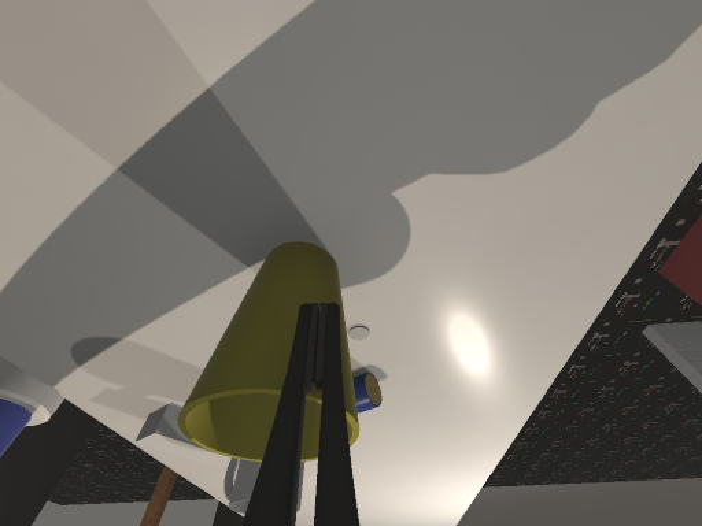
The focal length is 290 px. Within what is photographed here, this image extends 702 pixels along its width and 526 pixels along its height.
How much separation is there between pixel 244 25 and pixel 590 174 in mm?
194

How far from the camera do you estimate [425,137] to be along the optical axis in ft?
0.495

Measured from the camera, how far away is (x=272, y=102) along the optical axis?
14.0 cm

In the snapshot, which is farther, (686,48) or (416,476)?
(416,476)

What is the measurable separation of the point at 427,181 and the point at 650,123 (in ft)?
0.375

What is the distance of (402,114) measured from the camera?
5.66 inches

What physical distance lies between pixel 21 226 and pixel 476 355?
36.1 cm

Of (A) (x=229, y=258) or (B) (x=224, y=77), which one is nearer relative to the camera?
(B) (x=224, y=77)

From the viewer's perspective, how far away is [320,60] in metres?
0.130

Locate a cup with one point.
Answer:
(266, 359)

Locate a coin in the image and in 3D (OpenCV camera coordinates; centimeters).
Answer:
[358, 333], at (0.7, 6.2, 25.1)

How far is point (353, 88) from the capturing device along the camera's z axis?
0.136 metres

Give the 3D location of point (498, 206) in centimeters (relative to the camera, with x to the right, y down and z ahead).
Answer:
(9.1, -3.5, 17.7)

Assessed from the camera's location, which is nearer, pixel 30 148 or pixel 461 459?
pixel 30 148

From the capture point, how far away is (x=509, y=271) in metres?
0.211

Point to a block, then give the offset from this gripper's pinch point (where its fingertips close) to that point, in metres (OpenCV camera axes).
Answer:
[170, 436], offset (-0.186, 0.173, 0.201)

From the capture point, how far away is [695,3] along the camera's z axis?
11.9cm

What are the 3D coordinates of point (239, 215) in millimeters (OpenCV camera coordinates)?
(-69, -29, 179)

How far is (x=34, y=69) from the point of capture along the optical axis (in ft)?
0.427

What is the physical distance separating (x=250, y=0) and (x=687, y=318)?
8.283ft
